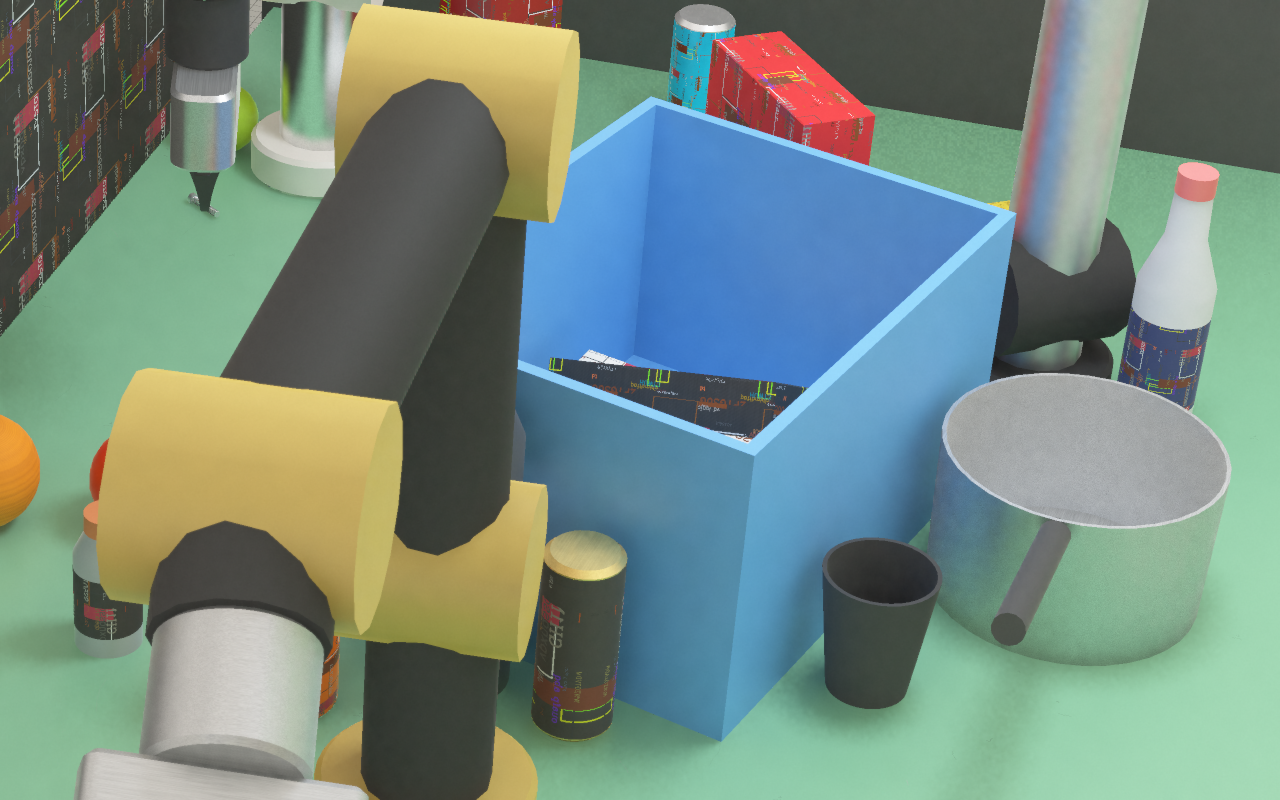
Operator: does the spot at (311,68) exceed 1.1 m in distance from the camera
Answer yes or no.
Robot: yes
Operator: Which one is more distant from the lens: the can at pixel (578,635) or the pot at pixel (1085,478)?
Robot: pot
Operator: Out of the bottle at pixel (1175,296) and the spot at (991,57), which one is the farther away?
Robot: spot at (991,57)
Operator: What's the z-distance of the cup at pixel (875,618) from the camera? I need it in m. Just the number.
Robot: 1.95
